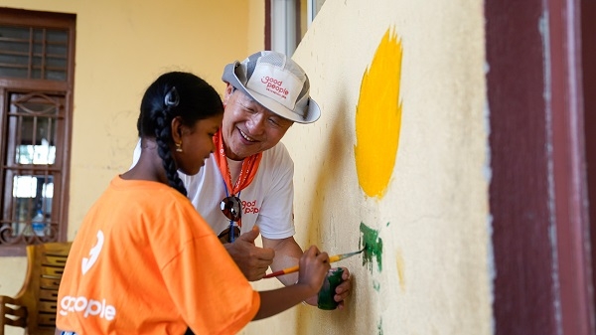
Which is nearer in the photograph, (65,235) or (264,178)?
(264,178)

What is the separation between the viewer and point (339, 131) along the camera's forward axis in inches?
52.6

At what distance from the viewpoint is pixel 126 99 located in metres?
3.36

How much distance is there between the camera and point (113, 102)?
334cm

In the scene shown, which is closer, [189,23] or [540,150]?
[540,150]

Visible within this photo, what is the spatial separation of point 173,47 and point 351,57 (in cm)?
244

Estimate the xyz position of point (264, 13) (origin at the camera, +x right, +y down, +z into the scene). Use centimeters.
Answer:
(-17, -81, 289)

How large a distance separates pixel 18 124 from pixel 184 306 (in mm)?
2882

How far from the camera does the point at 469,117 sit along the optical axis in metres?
0.67

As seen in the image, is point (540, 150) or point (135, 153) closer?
point (540, 150)

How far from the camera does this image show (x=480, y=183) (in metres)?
0.64

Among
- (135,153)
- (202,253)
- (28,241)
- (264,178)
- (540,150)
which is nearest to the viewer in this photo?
(540,150)

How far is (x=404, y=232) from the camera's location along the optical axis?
0.87m

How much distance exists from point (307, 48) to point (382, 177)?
90cm

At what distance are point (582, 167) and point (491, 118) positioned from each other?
0.38 feet

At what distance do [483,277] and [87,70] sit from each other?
10.4 ft

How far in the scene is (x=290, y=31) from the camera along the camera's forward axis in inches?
105

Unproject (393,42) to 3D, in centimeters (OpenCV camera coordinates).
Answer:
(16, -21, 94)

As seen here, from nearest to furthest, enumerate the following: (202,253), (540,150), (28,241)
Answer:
(540,150) → (202,253) → (28,241)

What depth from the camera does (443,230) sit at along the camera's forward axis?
73 cm

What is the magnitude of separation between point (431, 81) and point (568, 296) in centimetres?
34

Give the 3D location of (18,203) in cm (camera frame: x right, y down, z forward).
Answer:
(-165, 21, 325)

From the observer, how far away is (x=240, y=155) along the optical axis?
1354 millimetres
